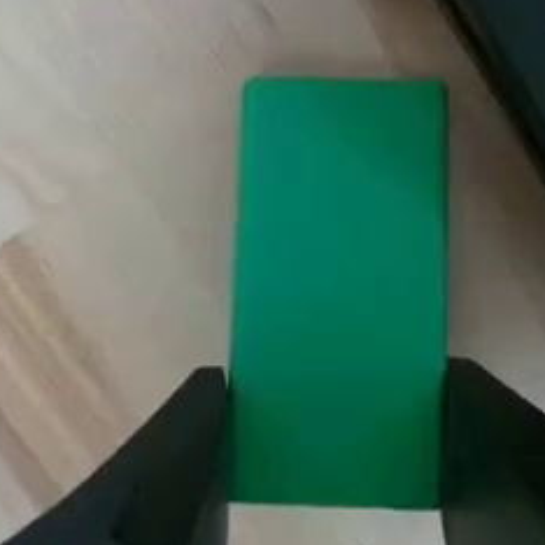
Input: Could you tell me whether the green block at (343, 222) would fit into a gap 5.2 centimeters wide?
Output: yes
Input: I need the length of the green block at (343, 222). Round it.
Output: about 5 centimeters
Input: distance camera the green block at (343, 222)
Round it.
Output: about 10 centimeters
